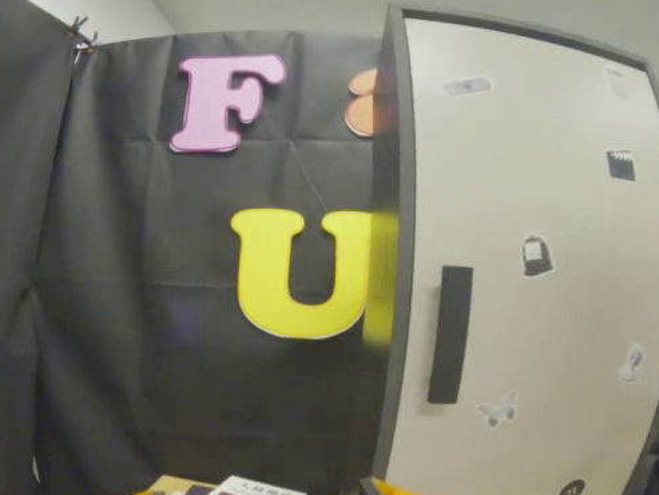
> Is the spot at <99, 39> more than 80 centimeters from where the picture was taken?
yes
